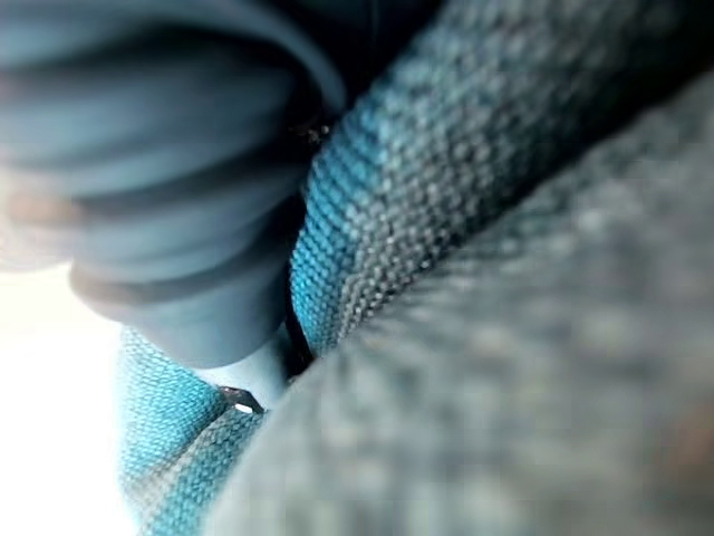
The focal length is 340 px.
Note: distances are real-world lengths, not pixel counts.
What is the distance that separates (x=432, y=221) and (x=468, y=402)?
0.032 metres

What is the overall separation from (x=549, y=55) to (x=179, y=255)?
6.5 centimetres

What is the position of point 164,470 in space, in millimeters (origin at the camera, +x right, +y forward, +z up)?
(-50, 93, -51)

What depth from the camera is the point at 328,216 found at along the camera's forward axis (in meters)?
0.068

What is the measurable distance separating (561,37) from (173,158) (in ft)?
0.186

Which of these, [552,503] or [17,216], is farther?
[17,216]

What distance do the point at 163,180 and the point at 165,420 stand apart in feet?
0.230

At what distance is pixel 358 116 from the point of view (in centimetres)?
6.0

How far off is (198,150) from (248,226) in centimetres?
1.6

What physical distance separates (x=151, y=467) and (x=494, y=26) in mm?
124

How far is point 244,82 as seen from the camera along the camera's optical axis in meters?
0.049

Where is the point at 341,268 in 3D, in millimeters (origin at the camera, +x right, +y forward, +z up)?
(-1, 71, 3)

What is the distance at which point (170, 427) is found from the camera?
93 mm

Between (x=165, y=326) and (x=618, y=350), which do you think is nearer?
(x=618, y=350)

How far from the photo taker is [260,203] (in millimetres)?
62

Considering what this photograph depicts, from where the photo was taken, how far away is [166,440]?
94mm

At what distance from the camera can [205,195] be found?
5.6 centimetres

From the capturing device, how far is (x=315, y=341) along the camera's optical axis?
0.077 m

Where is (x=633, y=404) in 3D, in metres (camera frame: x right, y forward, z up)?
(0.033, 0.039, -0.014)

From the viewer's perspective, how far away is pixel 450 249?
6.3cm
